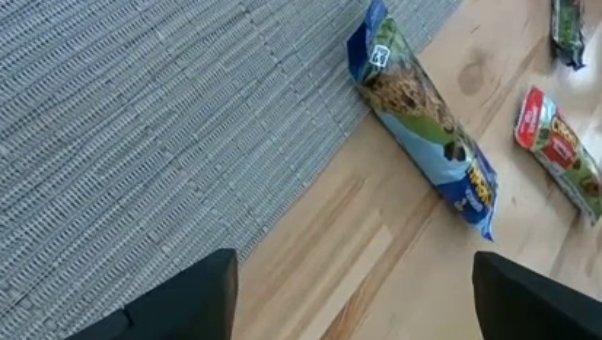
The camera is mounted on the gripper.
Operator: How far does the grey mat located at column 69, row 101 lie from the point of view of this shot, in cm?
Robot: 13.1
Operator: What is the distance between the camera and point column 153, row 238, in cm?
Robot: 14.4
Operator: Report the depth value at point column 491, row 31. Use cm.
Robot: 27.7
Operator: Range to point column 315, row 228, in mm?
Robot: 185
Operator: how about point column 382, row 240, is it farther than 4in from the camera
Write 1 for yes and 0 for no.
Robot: 1
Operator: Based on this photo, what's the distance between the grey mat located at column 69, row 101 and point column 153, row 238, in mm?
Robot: 45
